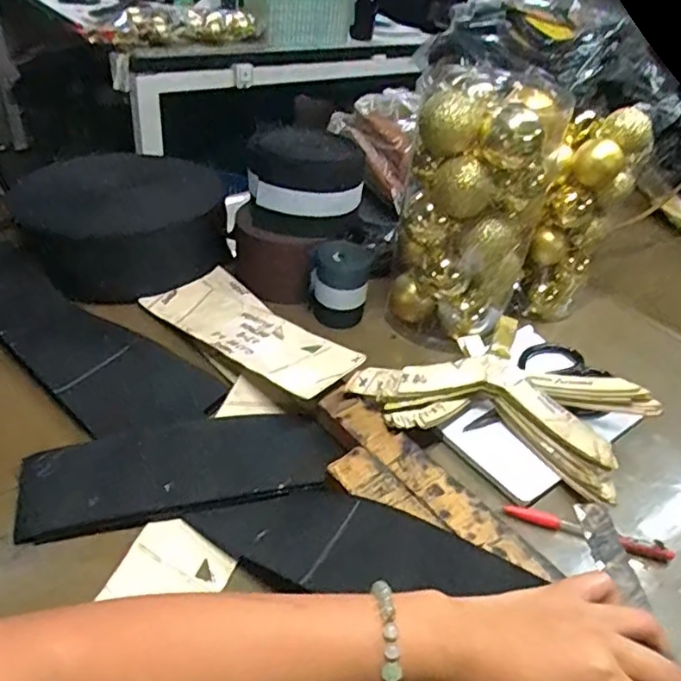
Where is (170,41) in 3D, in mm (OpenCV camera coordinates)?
(-394, -691, 1396)

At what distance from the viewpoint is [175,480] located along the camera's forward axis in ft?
1.54

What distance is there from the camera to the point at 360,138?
2.596 feet

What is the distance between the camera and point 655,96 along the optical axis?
3.149 ft

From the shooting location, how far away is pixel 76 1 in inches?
75.27

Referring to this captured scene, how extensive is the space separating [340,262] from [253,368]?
6.37 inches

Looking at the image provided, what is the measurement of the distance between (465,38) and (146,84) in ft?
2.64

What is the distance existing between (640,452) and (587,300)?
0.25m

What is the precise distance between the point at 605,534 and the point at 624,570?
0.03m

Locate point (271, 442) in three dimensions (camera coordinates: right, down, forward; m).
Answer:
(-0.057, 0.086, 0.506)

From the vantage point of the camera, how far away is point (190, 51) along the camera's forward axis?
4.615 feet

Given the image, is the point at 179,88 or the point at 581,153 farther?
the point at 179,88

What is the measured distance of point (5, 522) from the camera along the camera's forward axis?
17.42 inches

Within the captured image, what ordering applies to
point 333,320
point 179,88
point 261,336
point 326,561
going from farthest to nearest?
1. point 179,88
2. point 333,320
3. point 261,336
4. point 326,561

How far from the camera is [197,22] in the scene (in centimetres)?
140.3

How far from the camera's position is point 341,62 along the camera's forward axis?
1752 millimetres

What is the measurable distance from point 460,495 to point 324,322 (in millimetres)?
293

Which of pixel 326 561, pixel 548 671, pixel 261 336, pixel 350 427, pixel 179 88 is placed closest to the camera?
pixel 548 671

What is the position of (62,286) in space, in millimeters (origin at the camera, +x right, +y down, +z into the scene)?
(-323, -63, 700)

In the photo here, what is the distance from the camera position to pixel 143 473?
472 mm

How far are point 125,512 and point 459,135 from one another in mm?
428

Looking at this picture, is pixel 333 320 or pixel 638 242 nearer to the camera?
pixel 333 320

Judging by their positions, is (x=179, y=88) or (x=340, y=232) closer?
(x=340, y=232)
